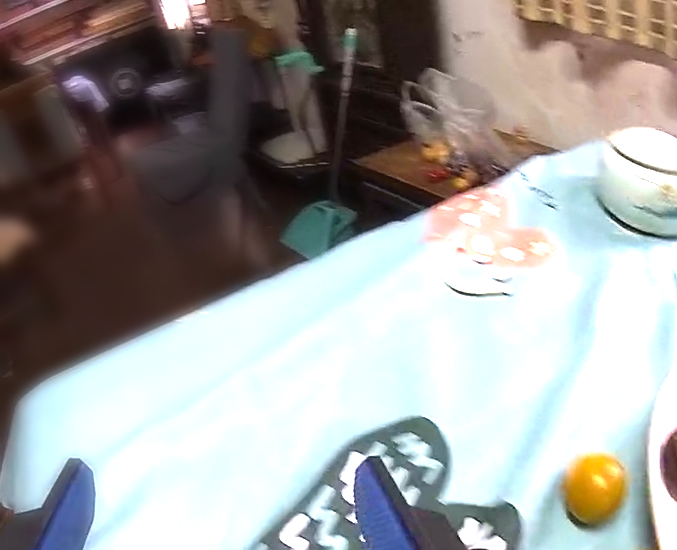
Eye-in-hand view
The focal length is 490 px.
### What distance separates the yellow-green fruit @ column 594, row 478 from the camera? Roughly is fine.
It's roughly 0.2 metres from the lens.

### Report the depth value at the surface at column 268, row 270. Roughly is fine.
The camera is 1.9 metres from the surface at column 268, row 270.

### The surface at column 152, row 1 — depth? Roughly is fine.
3.9 metres, roughly.

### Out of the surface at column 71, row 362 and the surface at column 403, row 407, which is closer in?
The surface at column 403, row 407, I think.

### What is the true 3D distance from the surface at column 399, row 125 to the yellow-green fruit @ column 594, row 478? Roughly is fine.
Roughly 1.5 metres.

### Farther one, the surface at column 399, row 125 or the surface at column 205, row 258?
The surface at column 205, row 258, it's more distant.

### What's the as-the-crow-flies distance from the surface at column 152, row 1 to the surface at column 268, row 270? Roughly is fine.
Just about 3.6 metres.

